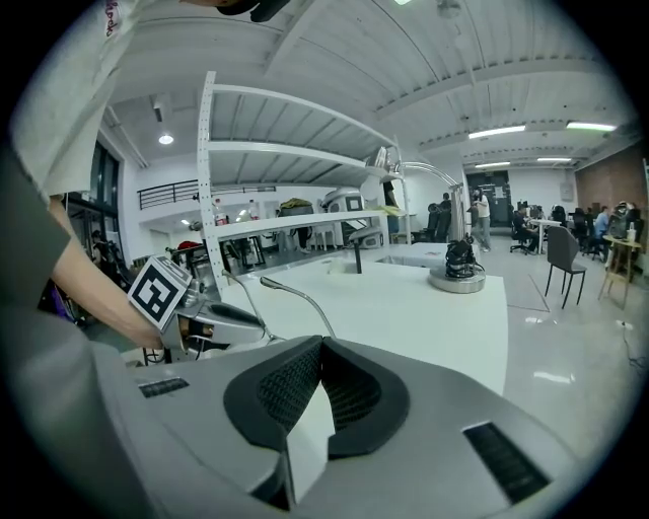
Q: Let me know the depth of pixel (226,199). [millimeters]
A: 4830 mm
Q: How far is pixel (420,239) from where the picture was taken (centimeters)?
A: 244.9 cm
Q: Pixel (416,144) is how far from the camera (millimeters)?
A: 3110 mm
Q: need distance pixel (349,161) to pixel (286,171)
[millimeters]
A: 501 mm
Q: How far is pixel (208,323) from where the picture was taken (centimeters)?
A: 16.4 cm
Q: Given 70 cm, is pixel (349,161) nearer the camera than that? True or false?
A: false
